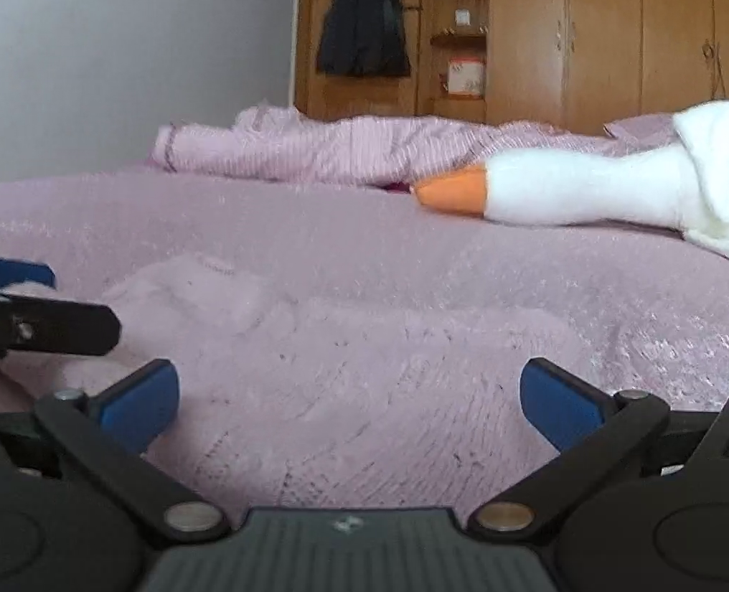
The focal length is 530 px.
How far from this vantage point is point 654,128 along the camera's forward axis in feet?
3.964

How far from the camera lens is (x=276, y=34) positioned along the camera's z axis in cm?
335.9

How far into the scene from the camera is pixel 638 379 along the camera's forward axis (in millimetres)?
290

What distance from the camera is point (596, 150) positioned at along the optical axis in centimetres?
100.0

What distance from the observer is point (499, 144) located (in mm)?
1035

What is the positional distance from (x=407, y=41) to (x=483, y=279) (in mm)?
3233

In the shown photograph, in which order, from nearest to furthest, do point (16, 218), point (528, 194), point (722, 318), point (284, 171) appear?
point (722, 318), point (16, 218), point (528, 194), point (284, 171)

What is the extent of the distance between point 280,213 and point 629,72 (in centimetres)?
237.9

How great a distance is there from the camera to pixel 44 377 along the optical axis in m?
0.173

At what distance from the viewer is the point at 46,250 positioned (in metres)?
0.491

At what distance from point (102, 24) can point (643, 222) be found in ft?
7.876

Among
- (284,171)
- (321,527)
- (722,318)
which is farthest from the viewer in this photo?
(284,171)

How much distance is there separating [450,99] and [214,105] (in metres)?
1.397

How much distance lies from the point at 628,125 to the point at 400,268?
42.06 inches

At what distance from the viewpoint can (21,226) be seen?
579 mm

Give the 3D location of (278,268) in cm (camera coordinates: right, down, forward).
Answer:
(-8.2, -2.6, 50.3)

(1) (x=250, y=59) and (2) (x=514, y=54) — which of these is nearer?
(2) (x=514, y=54)

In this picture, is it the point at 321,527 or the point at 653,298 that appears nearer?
the point at 321,527

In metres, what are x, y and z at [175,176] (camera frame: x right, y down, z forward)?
(-0.409, -0.254, 1.085)

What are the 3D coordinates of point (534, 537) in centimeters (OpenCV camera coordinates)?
(2.1, 3.0, 5.9)

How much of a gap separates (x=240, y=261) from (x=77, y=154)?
2093 millimetres

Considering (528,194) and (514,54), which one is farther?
(514,54)

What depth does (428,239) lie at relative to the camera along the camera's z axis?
0.659m
